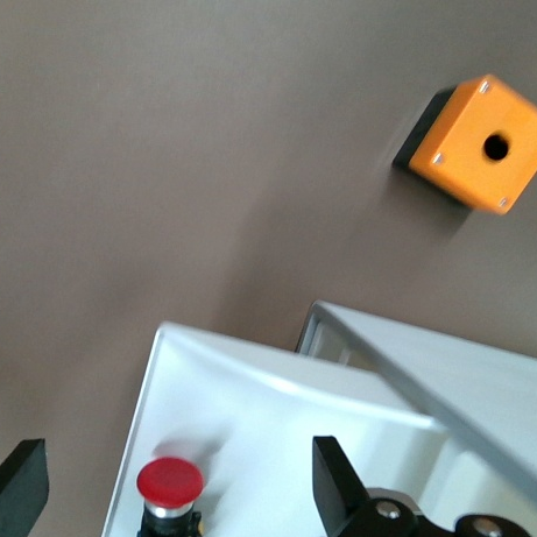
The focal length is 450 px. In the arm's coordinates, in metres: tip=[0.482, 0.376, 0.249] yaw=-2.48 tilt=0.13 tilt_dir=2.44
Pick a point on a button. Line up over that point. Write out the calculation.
Button: at (169, 493)
Going straight down, the gripper lands at: (183, 348)
Gap right in the image ≈ -0.010 m
Gap up in the image ≈ -0.081 m
Image right, in the arm's axes = (cos(yaw), sin(yaw)) = (cos(-2.48), sin(-2.48)) = (-0.789, -0.614)
Image up, in the arm's axes = (-sin(yaw), cos(yaw)) = (0.614, -0.789)
Move = gap right × image right + gap up × image up = -0.010 × (-0.789, -0.614) + (-0.081) × (0.614, -0.789) = (-0.042, 0.070) m
Target = tip + move = (0.482, 0.376) + (-0.042, 0.070) = (0.440, 0.446) m
Length of the move = √((-0.042)² + 0.070²) = 0.082 m
Lined up to begin with (within 0.02 m)? 0.082 ≥ 0.02, so no
